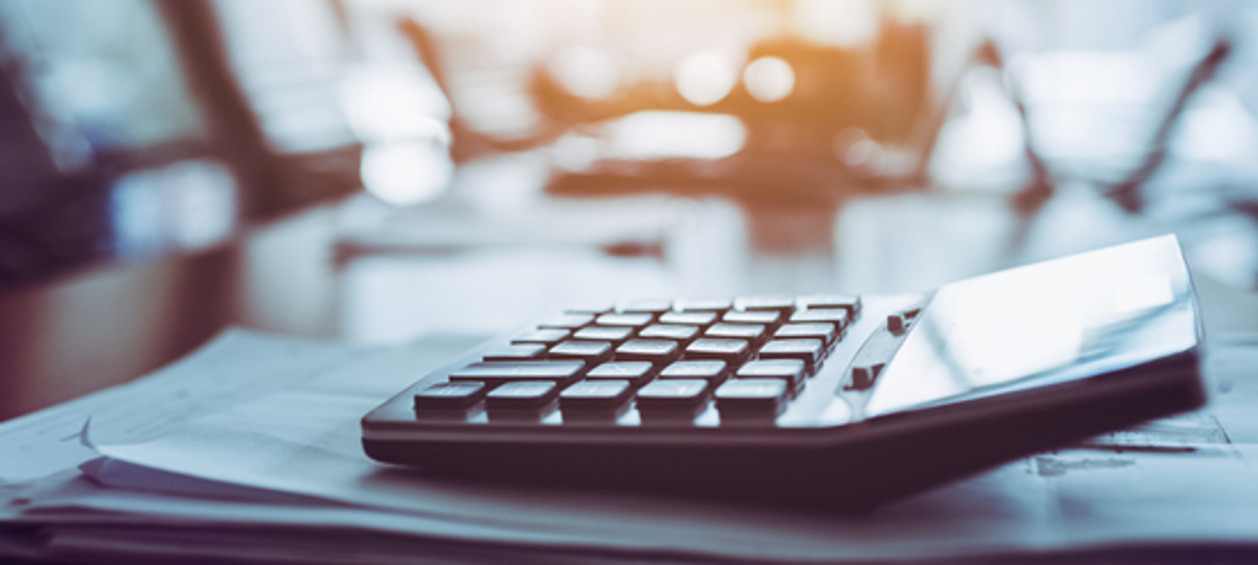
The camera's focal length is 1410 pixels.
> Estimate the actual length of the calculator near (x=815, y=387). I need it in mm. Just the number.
141
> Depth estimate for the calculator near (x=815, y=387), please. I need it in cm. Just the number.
24.1
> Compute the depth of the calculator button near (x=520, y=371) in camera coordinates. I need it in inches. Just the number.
10.1
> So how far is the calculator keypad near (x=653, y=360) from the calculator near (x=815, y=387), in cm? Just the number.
3.6
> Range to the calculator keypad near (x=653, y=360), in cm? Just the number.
26.4
